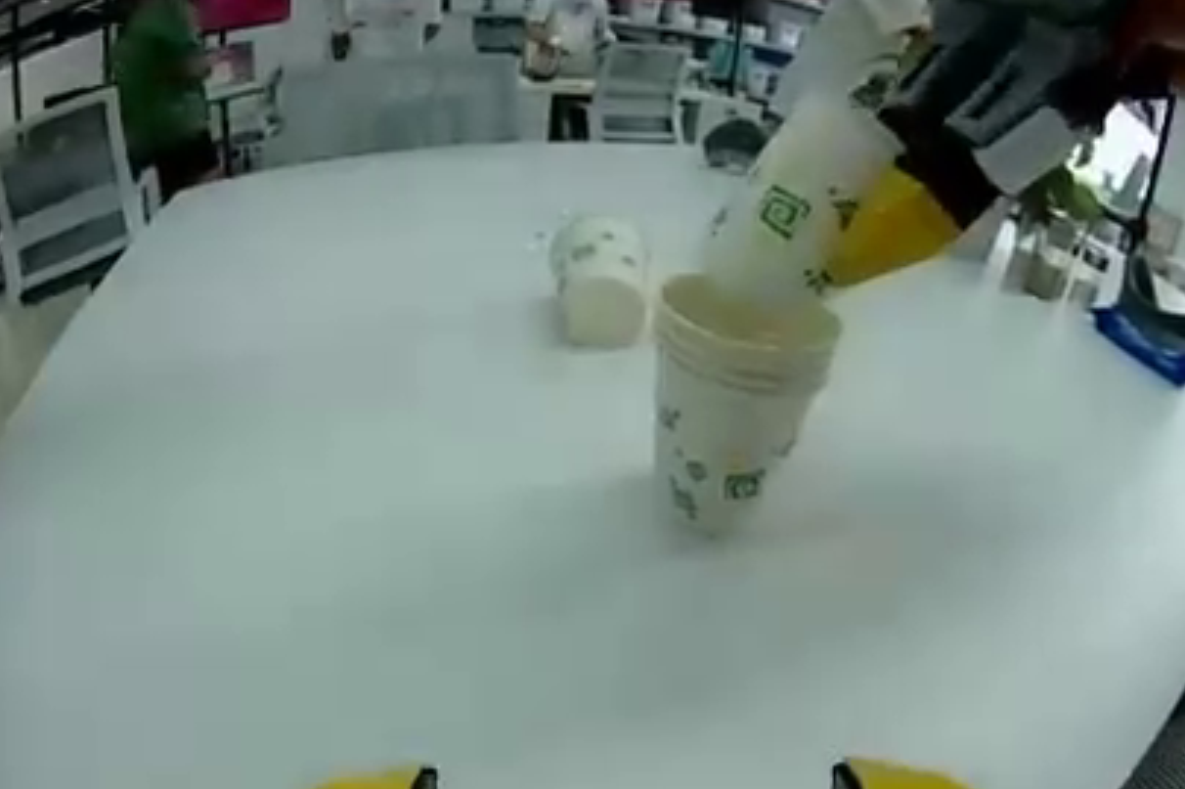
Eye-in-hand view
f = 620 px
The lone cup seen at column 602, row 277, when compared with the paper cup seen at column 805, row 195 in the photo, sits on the left.
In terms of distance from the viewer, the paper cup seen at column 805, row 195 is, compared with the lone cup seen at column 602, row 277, closer.
